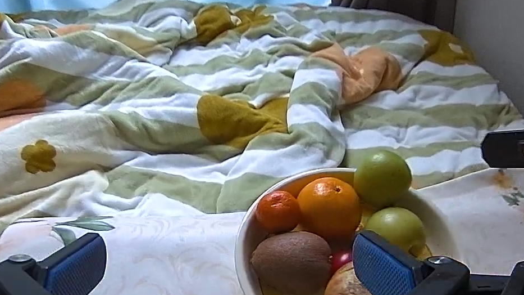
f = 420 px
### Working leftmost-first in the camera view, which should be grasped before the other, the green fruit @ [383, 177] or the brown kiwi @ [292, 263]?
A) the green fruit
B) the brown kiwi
B

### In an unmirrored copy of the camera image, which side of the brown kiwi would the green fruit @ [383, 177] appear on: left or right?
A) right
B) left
A

